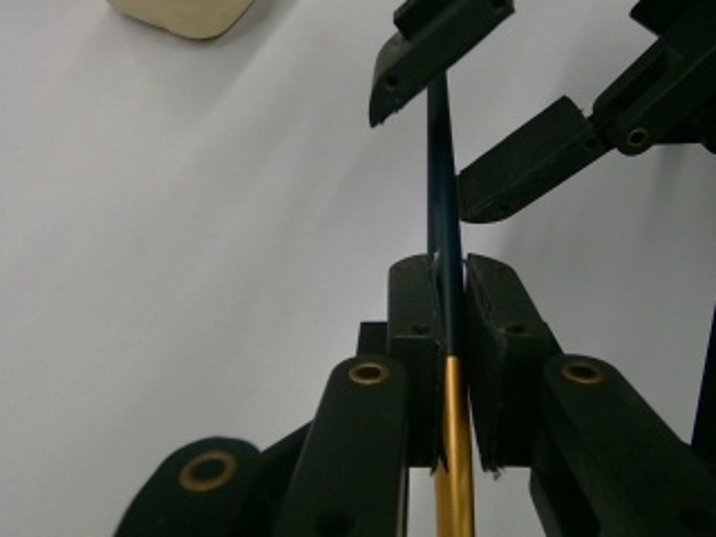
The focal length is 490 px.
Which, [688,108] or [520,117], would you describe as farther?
[520,117]

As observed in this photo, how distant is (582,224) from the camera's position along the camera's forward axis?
23.8 cm

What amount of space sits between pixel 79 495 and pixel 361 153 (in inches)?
7.67

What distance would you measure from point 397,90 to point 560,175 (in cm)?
5.2

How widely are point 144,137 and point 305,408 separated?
0.544 ft

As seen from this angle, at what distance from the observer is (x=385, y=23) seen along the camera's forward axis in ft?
0.969

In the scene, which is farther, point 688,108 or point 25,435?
point 25,435

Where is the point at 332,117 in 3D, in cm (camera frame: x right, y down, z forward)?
(-1.3, -8.3, 26.7)

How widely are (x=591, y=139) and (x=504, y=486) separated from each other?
0.142m

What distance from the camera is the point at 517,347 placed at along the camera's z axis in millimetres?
72

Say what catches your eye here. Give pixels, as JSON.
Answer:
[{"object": "pencil", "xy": [441, 177]}]

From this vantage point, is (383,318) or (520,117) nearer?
(383,318)

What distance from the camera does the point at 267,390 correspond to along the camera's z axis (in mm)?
211

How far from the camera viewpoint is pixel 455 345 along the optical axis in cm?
8.7

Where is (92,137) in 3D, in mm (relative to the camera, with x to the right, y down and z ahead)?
(-137, -68, 264)

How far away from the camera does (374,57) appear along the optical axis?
11.21 inches

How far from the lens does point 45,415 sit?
0.686 feet

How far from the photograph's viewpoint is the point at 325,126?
0.870 feet
